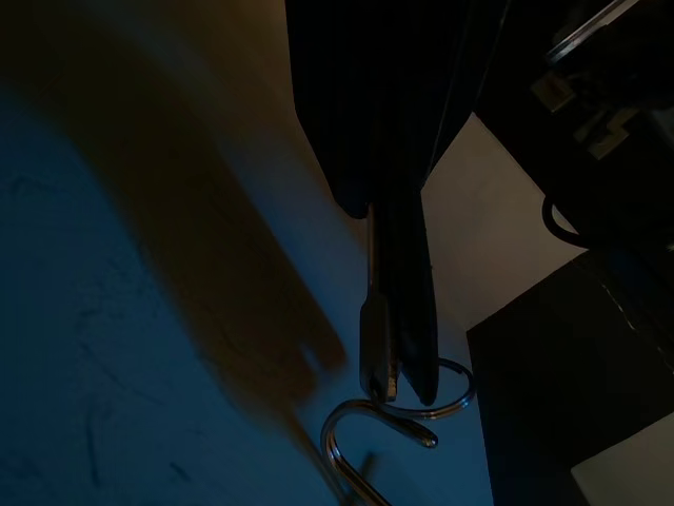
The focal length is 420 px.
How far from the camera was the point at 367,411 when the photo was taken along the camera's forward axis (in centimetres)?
8.4

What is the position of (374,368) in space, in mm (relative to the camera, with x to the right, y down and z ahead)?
(7, 19, 75)

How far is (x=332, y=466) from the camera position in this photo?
77 millimetres

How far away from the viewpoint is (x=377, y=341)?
0.073 m

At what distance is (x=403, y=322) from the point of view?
0.070 meters

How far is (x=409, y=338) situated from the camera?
0.070m

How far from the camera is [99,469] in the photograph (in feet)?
0.237

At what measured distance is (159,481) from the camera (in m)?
0.074

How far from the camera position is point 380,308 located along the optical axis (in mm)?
72

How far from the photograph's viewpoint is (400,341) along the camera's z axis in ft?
0.236
